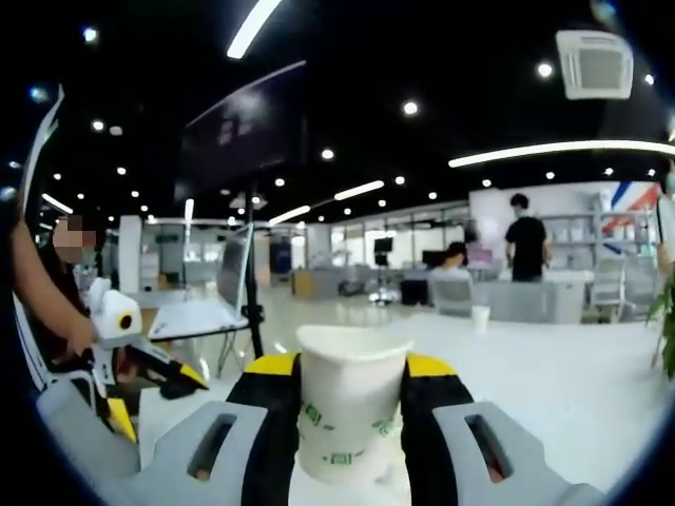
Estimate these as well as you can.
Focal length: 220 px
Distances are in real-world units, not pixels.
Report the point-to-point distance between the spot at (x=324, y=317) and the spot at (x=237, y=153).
365.8 centimetres
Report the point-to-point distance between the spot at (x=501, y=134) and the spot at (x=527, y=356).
311.9 centimetres
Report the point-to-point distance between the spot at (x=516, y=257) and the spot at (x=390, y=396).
242.6 centimetres
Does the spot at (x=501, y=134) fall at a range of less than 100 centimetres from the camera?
Nope
